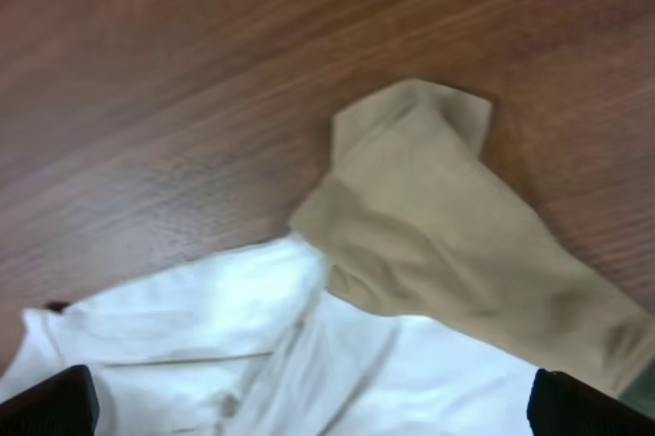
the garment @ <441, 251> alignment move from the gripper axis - 2.0 inches right, 0.8 inches down.
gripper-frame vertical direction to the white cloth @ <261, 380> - Down.
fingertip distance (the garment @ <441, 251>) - 4.6 inches.
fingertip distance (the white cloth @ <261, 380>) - 5.5 inches.
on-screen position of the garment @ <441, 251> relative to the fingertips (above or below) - Above.
